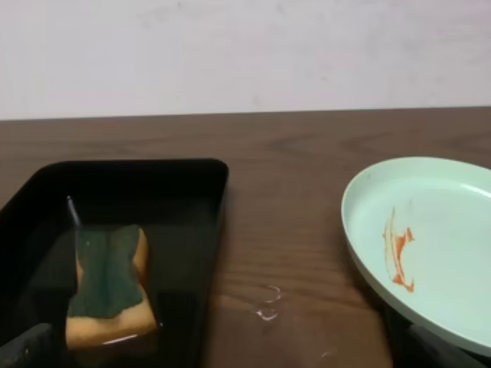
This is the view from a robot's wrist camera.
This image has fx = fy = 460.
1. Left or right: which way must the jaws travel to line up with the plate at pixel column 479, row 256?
right
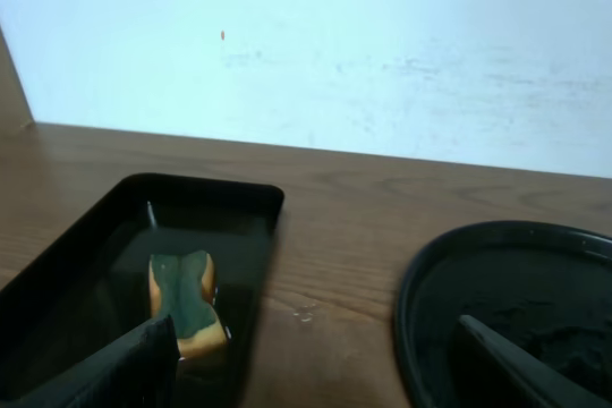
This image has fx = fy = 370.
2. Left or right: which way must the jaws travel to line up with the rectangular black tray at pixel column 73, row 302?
left
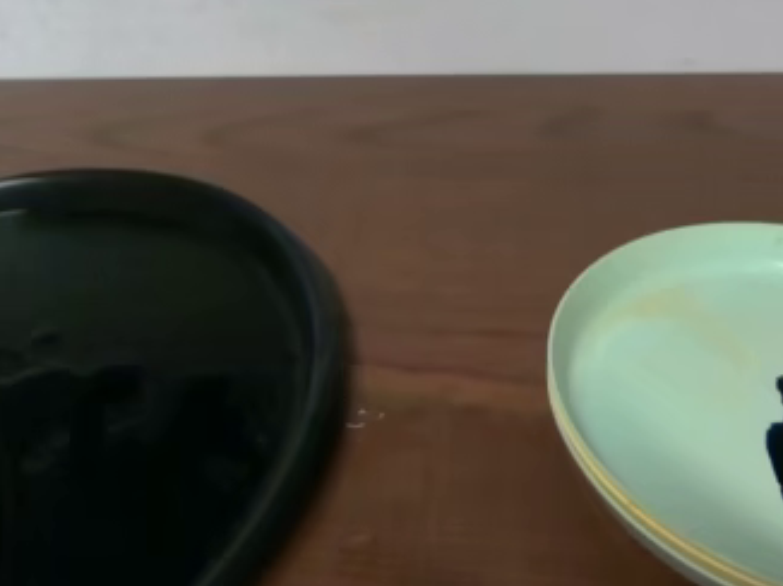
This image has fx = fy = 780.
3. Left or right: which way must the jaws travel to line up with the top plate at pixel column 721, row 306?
right
